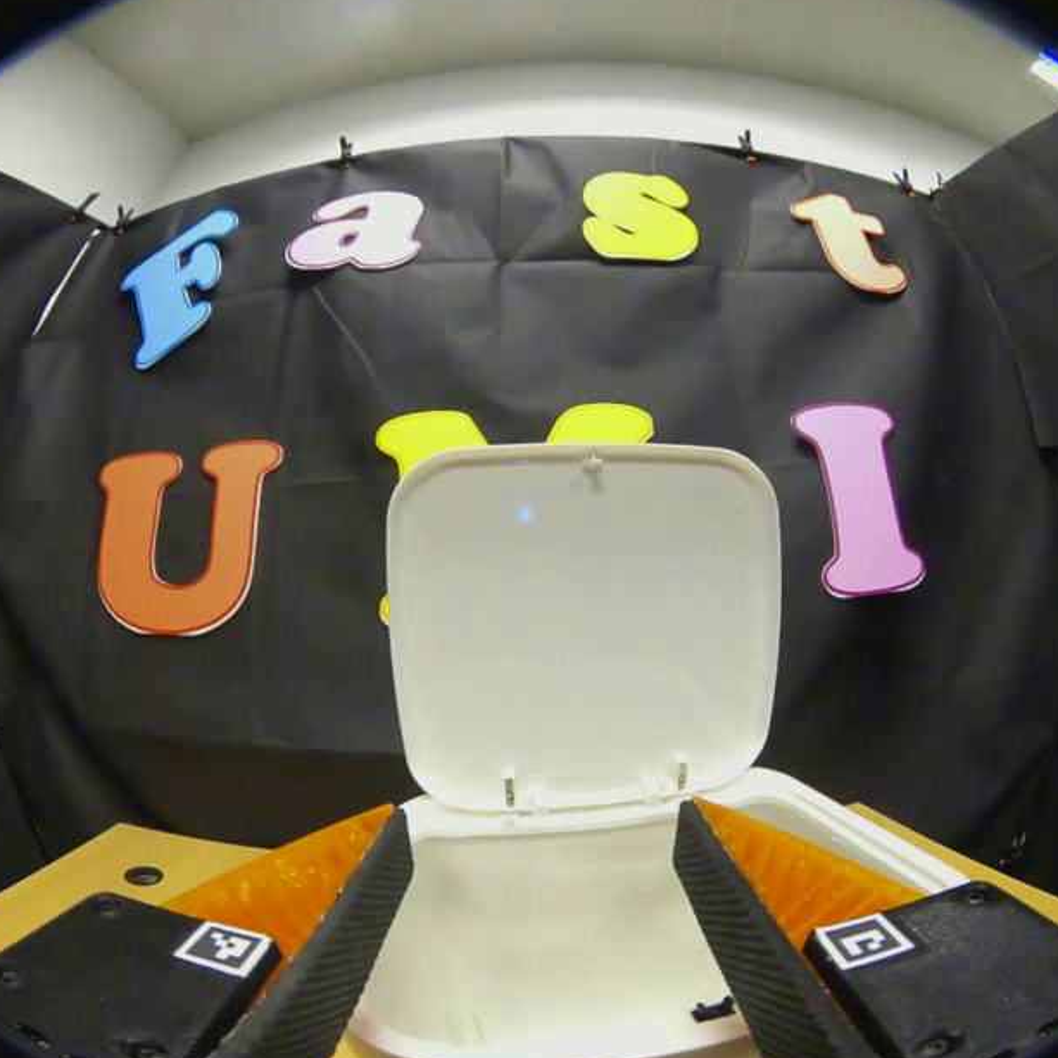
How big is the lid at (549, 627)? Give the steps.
Actual span ≈ 18.1 cm
Edge pixels: (390, 627), (779, 627)
Apparent span = 779 − 390 = 389 px
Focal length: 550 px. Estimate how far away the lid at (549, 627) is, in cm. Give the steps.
Distance = focal length × actual span ÷ apparent span = 550 × 18.1 ÷ 389 = 25.6 cm
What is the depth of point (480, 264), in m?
0.67
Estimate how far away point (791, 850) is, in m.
0.11
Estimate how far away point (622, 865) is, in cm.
23.9
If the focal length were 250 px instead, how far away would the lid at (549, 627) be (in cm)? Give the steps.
Distance = focal length × actual span ÷ apparent span = 250 × 18.1 ÷ 389 = 11.6 cm
